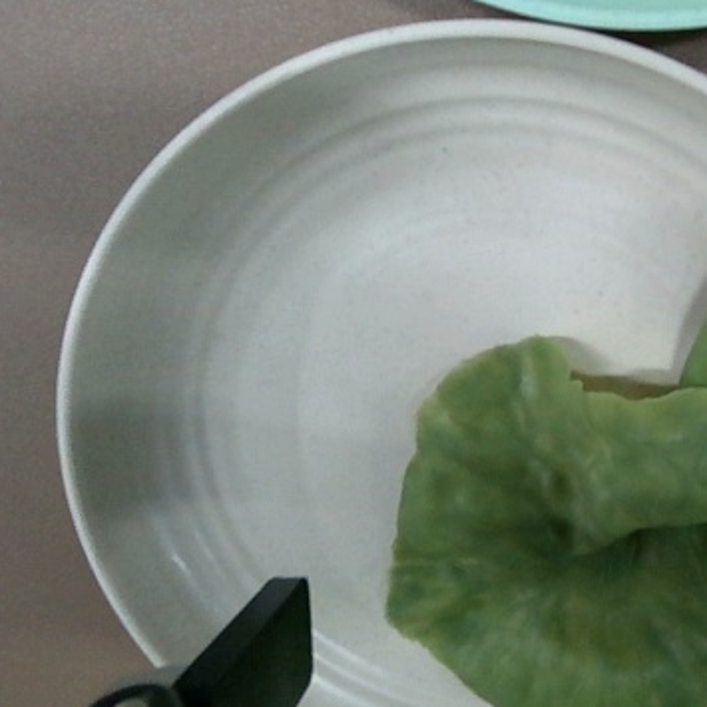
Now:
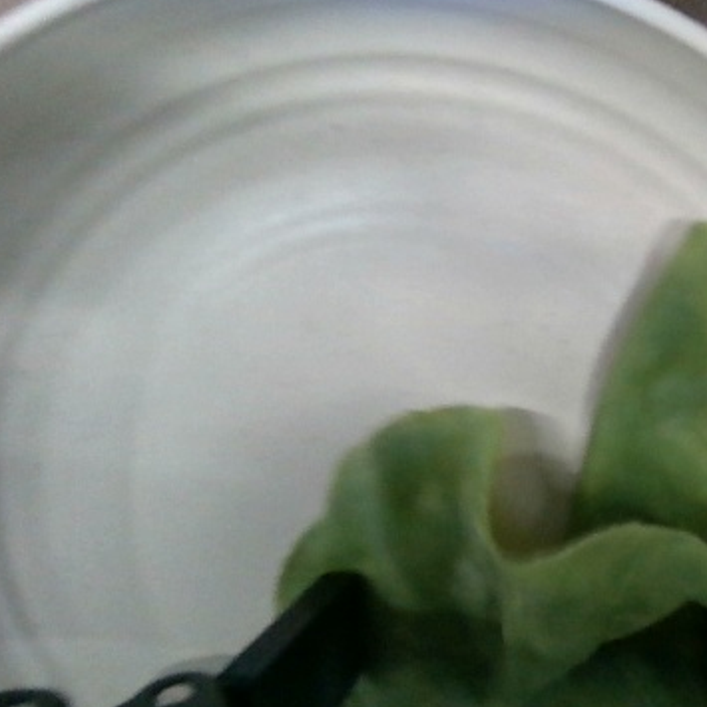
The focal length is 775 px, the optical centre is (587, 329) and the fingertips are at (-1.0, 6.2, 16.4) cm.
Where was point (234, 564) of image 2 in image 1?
[375, 474]
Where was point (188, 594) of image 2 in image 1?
[341, 496]
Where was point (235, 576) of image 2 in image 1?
[375, 484]
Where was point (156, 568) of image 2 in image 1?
[316, 474]
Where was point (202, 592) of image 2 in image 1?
[352, 494]
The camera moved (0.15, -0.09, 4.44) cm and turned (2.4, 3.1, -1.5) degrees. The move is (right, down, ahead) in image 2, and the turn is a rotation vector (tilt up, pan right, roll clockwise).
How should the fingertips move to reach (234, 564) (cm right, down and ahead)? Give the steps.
Same point in image 1: (375, 474)
Lens distortion: small
Without the rotation = (375, 474) rotated by (-2.4, -3.1, 1.5) degrees = (323, 504)
Shift in x = 323 − 234 = 89 px
Pixels from centre = 323 − 587 = -264 px
Depth = (focal length × move right − pixels from centre × move ahead) / shift = (775 × 0.15 − (-264) × 4.44) / 89 = (116.25 − (-1172.16)) / 89 = 1288.41 / 89 = 14.5 cm
Right of the camera = (x − centre x) × depth / focal length = (234 − 587) × 14.5 / 775 = -6.6 cm
Down from the camera = (y − centre y) × depth / focal length = (564 − 329) × 14.5 / 775 = 4.4 cm
From the fingertips = (right, down, depth) − fingertips = (-6.6, 4.4, 14.5) − (-1.0, 6.2, 16.4) = (-5.6, -1.8, -1.9) cm
Between the fingers? no
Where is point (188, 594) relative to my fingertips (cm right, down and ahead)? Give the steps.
Same point in image 1: (341, 496)
Lens distortion: small
Without the rotation = (341, 496) rotated by (-2.4, -3.1, 1.5) degrees = (286, 527)
Shift in x = 286 − 188 = 98 px
Pixels from centre = 286 − 587 = -301 px
Depth = (focal length × move right − pixels from centre × move ahead) / shift = (775 × 0.15 − (-301) × 4.44) / 98 = (116.25 − (-1336.44)) / 98 = 1452.69 / 98 = 14.8 cm
Right of the camera ≈ -7.7 cm
Down from the camera ≈ 5.2 cm
From the fingertips = (right, down, depth) − fingertips = (-7.7, 5.2, 14.8) − (-1.0, 6.2, 16.4) = (-6.7, -1.0, -1.6) cm
Between the fingers? no
